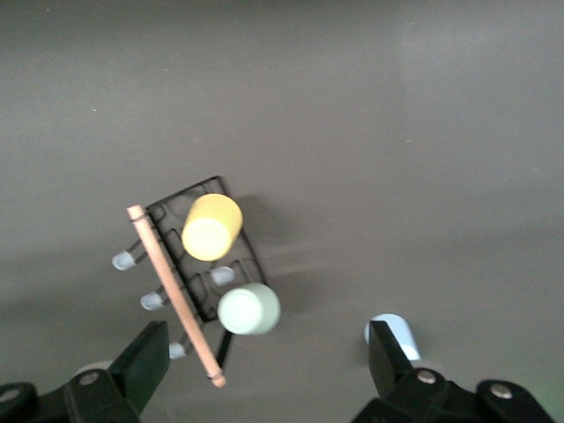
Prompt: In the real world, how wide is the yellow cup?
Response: 6.6 centimetres

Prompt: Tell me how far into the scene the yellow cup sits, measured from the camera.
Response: 41.2 centimetres

